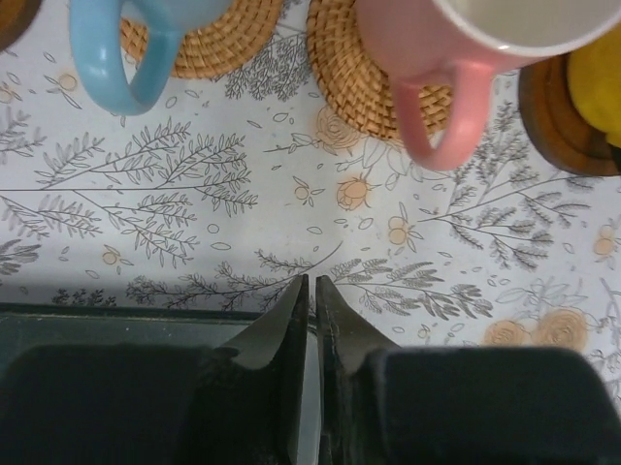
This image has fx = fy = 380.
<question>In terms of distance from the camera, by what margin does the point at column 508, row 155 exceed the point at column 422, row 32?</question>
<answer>10.4 centimetres.</answer>
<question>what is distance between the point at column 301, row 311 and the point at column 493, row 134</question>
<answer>17.9 centimetres.</answer>
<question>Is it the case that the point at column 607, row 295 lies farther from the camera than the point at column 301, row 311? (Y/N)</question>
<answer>Y.</answer>
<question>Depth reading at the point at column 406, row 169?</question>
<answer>22.3 centimetres.</answer>
